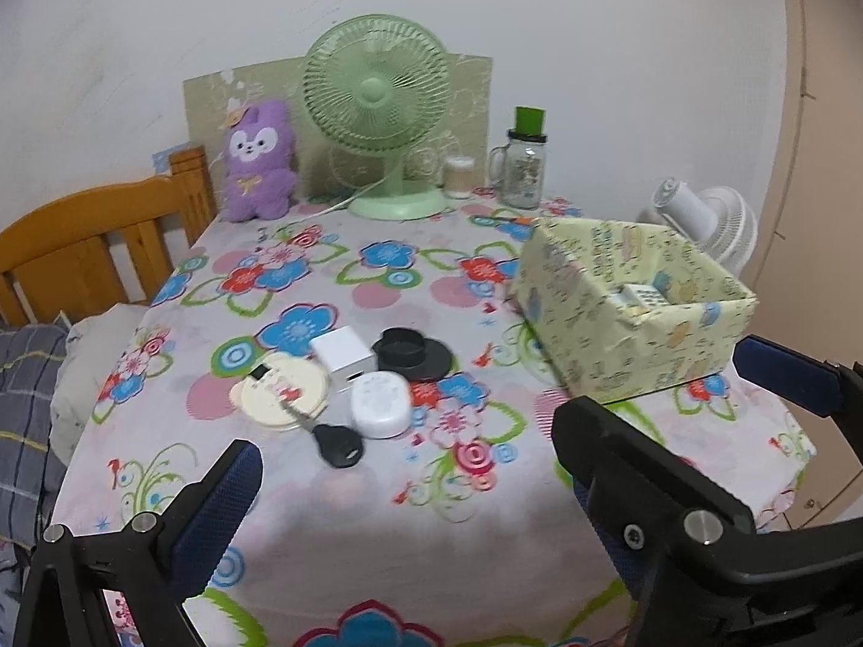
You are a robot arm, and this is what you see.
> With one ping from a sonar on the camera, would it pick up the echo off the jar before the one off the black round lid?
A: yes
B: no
B: no
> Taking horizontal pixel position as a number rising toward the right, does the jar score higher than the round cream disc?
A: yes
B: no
A: yes
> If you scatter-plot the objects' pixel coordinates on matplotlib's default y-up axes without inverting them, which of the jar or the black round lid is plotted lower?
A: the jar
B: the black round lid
A: the jar
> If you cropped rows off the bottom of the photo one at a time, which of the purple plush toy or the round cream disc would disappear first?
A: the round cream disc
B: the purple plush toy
A: the round cream disc
